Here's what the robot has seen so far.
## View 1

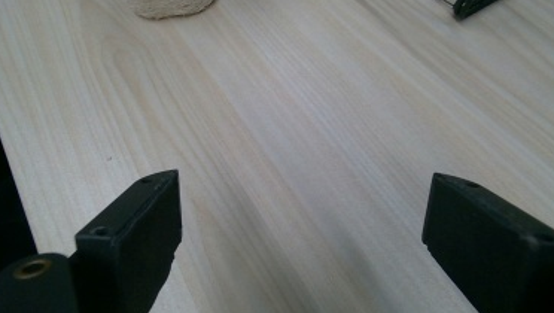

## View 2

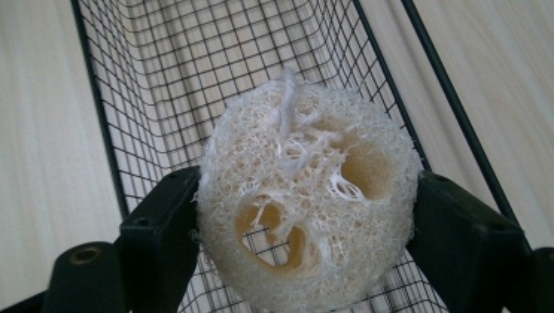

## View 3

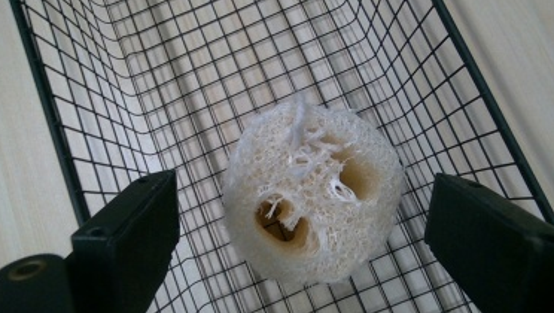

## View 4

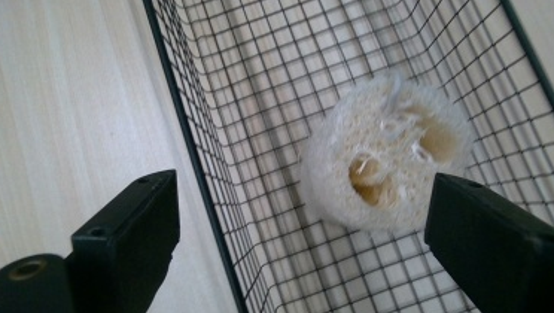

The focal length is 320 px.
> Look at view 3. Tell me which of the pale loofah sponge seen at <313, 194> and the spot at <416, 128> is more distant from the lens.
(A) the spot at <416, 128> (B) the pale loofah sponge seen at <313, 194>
(A) the spot at <416, 128>
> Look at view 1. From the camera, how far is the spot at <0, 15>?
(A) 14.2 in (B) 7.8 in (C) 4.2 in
(B) 7.8 in
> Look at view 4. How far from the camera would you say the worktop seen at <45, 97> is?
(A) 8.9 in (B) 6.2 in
(A) 8.9 in
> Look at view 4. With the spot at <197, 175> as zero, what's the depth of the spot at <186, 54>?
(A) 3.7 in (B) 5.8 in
(A) 3.7 in
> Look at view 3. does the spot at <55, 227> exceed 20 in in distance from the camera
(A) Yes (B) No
(B) No
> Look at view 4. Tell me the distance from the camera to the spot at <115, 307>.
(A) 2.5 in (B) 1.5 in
(A) 2.5 in
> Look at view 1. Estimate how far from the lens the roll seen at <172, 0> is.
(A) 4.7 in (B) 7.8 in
(B) 7.8 in
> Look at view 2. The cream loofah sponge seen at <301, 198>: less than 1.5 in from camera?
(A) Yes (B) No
(B) No
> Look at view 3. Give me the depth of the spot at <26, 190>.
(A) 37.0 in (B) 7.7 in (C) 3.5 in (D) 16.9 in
(B) 7.7 in
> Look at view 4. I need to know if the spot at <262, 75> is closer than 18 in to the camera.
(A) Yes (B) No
(A) Yes
